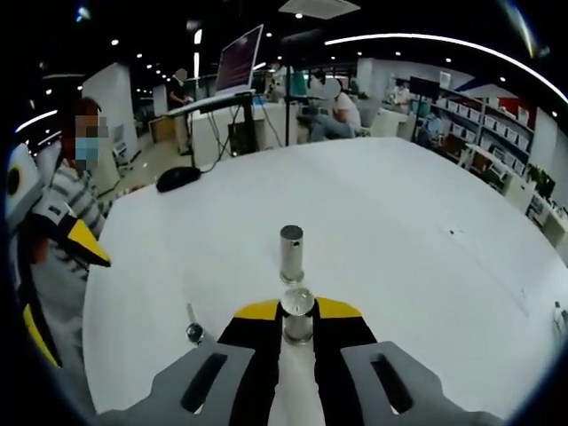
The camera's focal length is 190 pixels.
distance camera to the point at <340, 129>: 1873 mm
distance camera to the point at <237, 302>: 167 mm
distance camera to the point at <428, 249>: 217 mm
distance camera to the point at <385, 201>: 314 mm
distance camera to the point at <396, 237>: 240 mm
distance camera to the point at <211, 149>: 1730 mm
